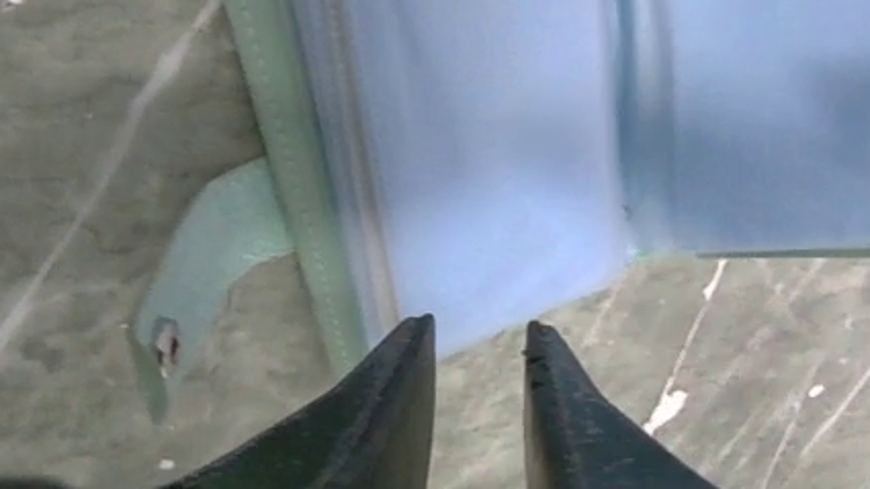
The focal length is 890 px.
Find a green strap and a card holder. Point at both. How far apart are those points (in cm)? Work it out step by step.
Green strap: pixel (232, 234), depth ~ 17.2 cm
Card holder: pixel (598, 56), depth ~ 18.9 cm
Difference across the image ~ 8.2 cm
Depth difference = 18.9 - 17.2 = 1.7 cm
Total distance = sqrt(difference across the image**2 + depth difference**2) = sqrt(8.2**2 + 1.7**2) = 8.4 cm
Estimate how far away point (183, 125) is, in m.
0.160
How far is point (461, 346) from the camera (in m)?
0.205
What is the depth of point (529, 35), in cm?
17.7
